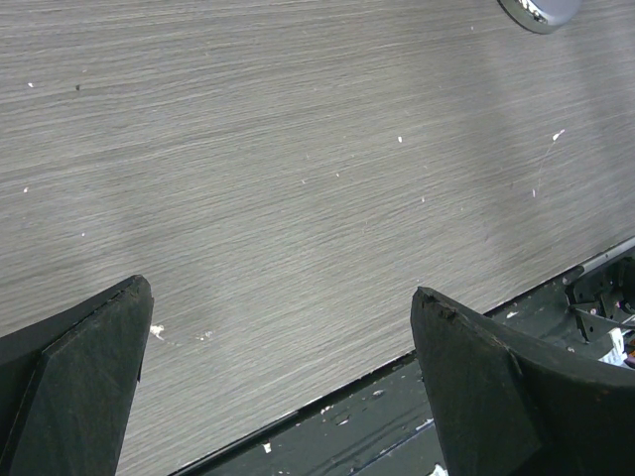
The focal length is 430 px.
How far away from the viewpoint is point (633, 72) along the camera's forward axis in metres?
0.617

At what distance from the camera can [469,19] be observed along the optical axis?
1.575ft

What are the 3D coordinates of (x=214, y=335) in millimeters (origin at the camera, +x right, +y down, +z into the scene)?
(-78, 74, 320)

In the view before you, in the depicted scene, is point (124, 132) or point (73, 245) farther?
point (124, 132)

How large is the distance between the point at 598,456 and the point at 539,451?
0.042ft

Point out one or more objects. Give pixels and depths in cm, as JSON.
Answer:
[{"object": "table", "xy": [268, 149], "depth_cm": 35.5}]

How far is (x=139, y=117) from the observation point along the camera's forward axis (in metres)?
0.310

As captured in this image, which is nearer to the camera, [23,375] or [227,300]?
[23,375]

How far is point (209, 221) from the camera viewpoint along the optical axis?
32.7 cm

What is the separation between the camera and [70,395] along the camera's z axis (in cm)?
8.8

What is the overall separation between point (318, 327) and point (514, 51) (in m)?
0.399

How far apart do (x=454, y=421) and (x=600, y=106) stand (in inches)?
24.01

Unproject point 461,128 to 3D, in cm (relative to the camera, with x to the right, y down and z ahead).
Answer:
(15.0, -11.5, 45.7)

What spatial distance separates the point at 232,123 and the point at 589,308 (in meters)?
0.447

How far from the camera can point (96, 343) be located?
0.100 m

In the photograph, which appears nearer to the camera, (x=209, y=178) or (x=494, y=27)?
(x=209, y=178)

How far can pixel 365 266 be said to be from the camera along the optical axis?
1.269 feet

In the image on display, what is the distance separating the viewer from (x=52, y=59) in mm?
287
